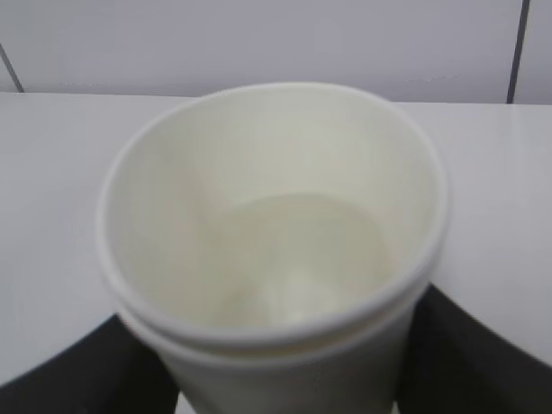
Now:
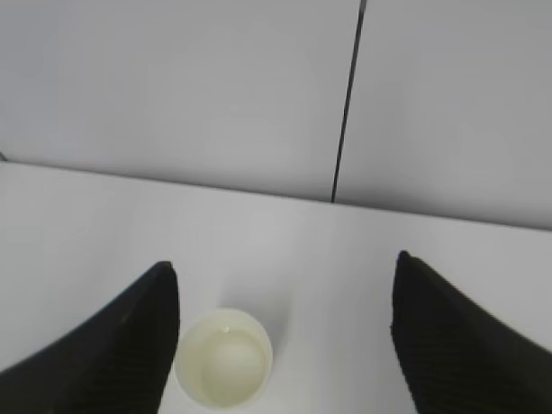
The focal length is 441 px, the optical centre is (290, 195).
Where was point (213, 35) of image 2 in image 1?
out of view
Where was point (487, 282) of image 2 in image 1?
out of view
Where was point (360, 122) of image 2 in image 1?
out of view
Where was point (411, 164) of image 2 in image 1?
out of view
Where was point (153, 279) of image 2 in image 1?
on the gripper
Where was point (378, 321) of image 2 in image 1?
out of view
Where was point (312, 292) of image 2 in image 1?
[497, 217]
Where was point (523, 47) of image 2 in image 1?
out of view
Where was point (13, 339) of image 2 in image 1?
out of view
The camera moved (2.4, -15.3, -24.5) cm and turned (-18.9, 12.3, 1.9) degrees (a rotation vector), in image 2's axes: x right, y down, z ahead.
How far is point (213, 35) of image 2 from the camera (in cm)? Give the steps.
Match in image 1: out of view, so can't triangulate
Depth by eye ≈ 35.0 cm
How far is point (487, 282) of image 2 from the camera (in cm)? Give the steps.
Match in image 1: out of view, so can't triangulate
Depth by eye ≈ 44.5 cm
